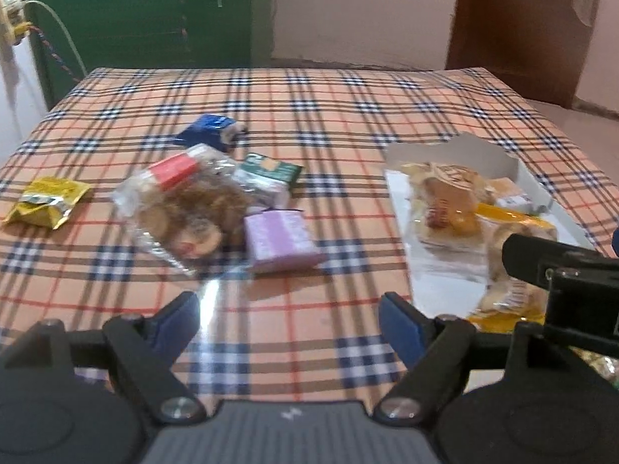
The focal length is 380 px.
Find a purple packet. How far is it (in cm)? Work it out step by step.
Position in the image: (280, 237)
Edge pixels: (246, 244), (311, 238)
Size in pixels = √((311 - 246)² + (244 - 238)²) = 65 px
Actual size ≈ 5.1 cm
Distance = focal length · actual size / size in pixels = 380 · 5.1 / 65 = 29.8 cm
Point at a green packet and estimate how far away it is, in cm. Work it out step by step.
Position in the image: (270, 171)
Edge pixels: (238, 167), (291, 188)
Size in pixels = √((291 - 238)² + (188 - 167)²) = 57 px
Actual size ≈ 5.6 cm
Distance = focal length · actual size / size in pixels = 380 · 5.6 / 57 = 37.3 cm
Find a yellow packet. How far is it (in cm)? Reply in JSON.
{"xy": [44, 203], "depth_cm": 30.8}
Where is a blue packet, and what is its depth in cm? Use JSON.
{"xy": [209, 130], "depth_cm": 41.2}
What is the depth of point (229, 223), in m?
0.303
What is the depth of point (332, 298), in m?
0.275
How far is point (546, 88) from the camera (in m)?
1.668
